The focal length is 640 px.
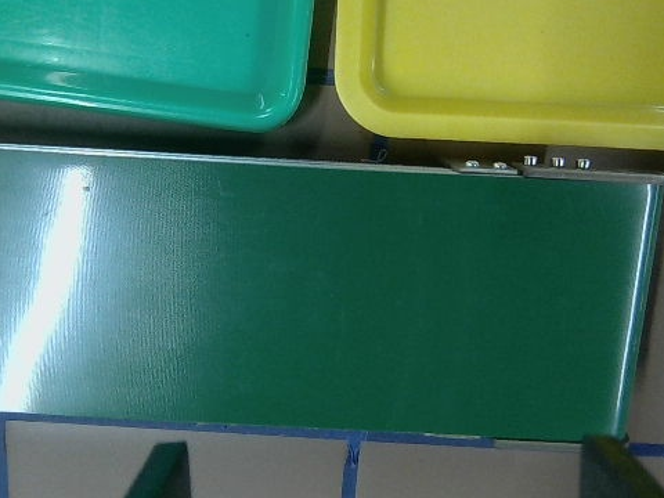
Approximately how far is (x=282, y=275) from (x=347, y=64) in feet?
0.412

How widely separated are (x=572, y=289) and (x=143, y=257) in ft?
0.767

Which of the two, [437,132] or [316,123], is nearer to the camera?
[437,132]

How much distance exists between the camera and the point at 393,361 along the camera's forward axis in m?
0.360

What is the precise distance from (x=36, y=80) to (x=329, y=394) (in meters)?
0.251

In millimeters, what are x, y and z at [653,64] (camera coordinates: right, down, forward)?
(196, -113, 382)

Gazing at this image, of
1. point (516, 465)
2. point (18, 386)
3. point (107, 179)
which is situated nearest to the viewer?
point (107, 179)

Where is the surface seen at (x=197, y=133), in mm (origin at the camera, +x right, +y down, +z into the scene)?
(-84, -72, 396)

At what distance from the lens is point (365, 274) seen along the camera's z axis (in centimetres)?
34.8

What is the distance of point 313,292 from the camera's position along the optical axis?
35.1cm

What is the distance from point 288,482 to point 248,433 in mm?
46

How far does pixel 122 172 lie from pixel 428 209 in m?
0.162

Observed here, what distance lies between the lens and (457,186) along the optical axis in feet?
1.101

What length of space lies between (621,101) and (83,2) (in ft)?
1.090

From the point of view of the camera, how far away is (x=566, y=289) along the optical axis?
350 millimetres

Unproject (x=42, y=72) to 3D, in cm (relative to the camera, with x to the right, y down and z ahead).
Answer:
(-17.5, -10.7, 38.3)

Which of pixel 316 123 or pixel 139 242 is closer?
pixel 139 242

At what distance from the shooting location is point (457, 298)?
35.1 centimetres

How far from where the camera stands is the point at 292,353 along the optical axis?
35.9 cm

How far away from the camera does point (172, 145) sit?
399 millimetres

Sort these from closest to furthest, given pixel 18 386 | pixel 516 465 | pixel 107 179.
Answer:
pixel 107 179, pixel 18 386, pixel 516 465

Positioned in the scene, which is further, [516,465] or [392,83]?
[516,465]

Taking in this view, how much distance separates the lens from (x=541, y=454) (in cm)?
45.2
